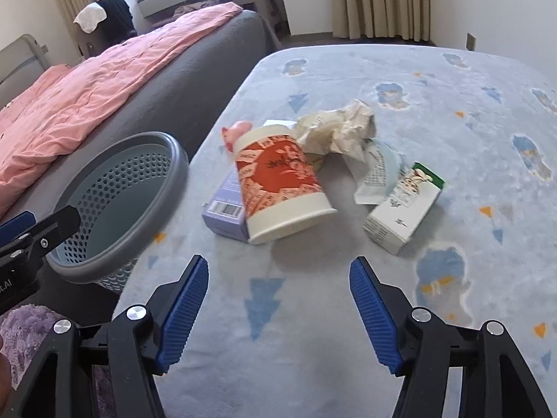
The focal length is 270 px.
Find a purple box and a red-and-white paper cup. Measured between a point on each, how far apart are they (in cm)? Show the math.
Purple box: at (224, 213), depth ≈ 23.5 cm
Red-and-white paper cup: at (285, 199), depth ≈ 18.5 cm
Gap in the image plane ≈ 5.4 cm
Depth gap = 23.5 - 18.5 = 5.0 cm
Distance = sqrt(gap in the image plane^2 + depth gap^2) = sqrt(5.4^2 + 5.0^2) = 7.4 cm
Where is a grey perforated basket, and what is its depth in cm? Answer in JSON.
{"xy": [125, 193], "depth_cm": 46.1}
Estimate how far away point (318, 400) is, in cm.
14.5
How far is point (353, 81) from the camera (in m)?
0.41
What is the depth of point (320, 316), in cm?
18.9
